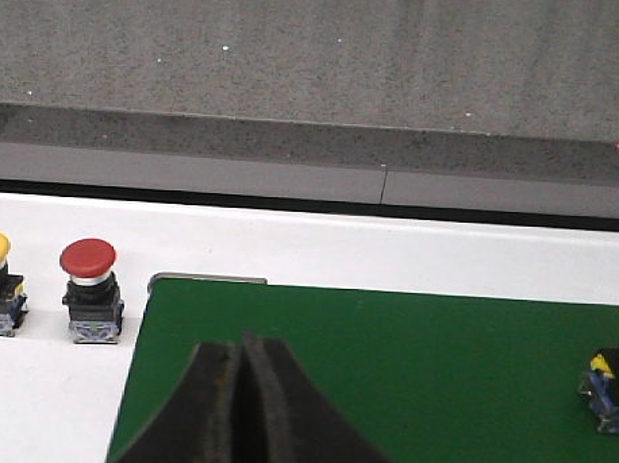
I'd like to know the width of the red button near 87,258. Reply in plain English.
The true width of the red button near 87,258 is 3.8 cm.
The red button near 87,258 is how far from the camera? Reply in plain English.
Along the camera's viewing axis, the red button near 87,258 is 46.0 cm out.
